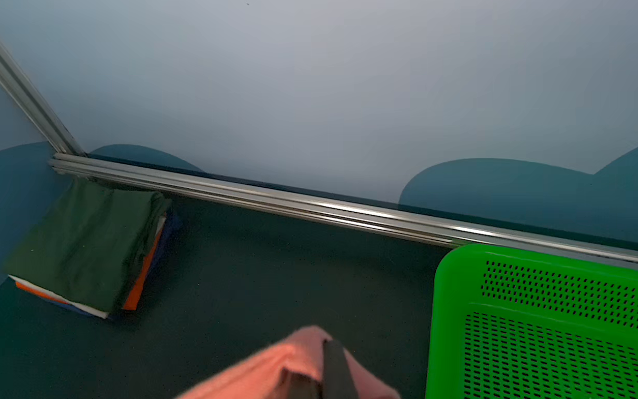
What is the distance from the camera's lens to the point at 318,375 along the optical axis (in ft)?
0.271

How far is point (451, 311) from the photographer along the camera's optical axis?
0.523 metres

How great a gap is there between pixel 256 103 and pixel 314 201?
19.1 centimetres

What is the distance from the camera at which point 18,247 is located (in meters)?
0.652

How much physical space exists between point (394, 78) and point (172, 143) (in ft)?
1.517

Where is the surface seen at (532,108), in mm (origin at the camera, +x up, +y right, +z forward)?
(101, 249, 404)

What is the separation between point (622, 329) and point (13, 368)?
0.932m

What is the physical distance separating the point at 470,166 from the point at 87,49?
63.5 cm

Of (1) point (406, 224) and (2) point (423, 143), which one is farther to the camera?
(1) point (406, 224)

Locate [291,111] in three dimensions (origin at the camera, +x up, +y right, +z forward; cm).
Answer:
(12.8, -4.2, 52.2)

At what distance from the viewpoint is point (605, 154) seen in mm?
421

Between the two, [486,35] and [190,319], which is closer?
[486,35]

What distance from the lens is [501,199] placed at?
52.4 centimetres

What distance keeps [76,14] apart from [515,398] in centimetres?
79.8

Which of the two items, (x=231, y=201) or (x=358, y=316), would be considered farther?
(x=231, y=201)

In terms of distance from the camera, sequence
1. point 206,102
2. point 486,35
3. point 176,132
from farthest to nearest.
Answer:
point 176,132, point 206,102, point 486,35

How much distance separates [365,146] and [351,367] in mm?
459

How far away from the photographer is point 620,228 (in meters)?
0.495

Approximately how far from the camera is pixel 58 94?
0.677 metres

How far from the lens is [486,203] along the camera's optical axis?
1.766 ft

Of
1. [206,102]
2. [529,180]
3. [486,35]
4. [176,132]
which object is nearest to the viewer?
[486,35]

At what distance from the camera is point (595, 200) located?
0.472m

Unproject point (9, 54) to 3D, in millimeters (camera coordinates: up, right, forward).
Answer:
(258, -586, 627)
